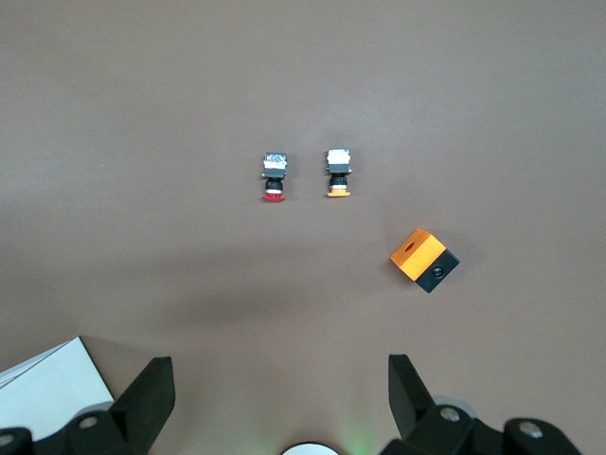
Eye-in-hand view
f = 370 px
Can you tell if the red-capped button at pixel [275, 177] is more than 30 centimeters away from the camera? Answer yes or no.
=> yes
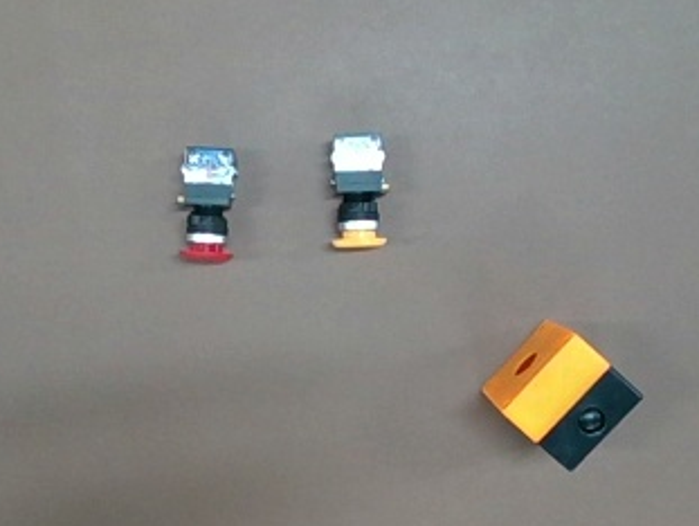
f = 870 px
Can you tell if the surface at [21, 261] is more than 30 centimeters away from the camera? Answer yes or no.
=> yes
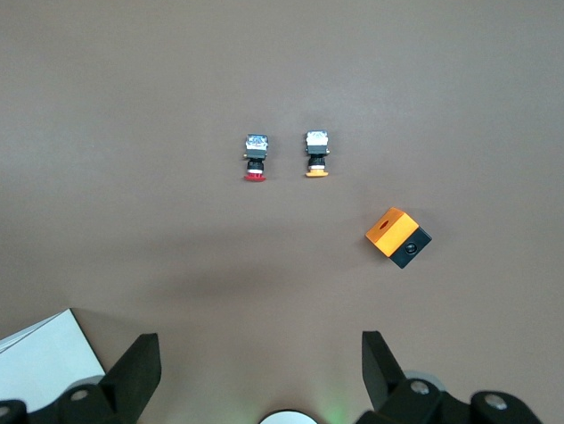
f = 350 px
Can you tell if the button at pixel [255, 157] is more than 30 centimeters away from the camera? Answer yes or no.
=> yes
